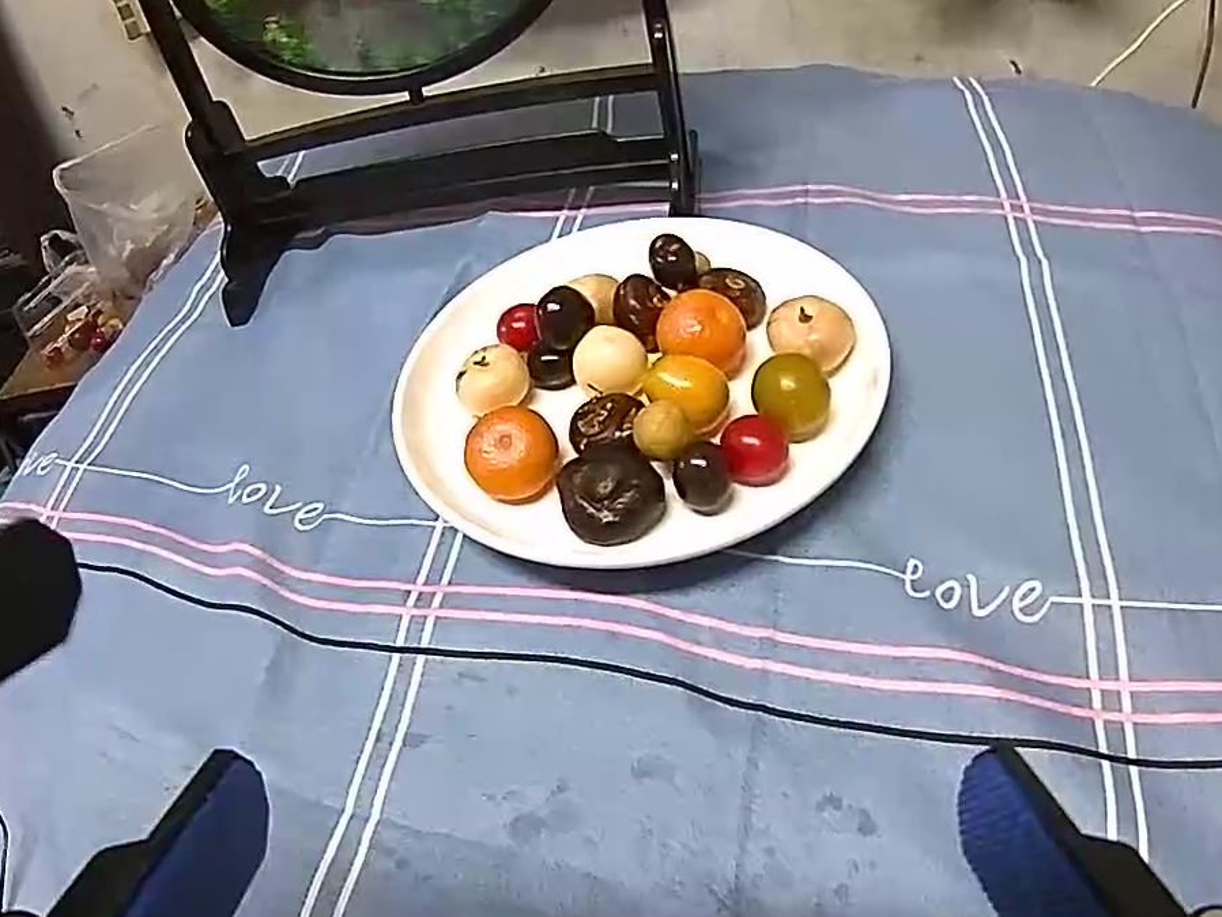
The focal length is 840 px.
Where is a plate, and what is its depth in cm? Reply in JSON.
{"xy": [427, 419], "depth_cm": 43.7}
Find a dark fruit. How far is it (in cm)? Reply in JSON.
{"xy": [610, 493], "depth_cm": 37.3}
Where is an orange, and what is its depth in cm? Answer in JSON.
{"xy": [700, 320], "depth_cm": 40.9}
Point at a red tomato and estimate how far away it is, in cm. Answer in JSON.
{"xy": [753, 444], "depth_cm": 37.5}
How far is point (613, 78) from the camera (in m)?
0.484
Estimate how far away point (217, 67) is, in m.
1.169
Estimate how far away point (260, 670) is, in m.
0.376
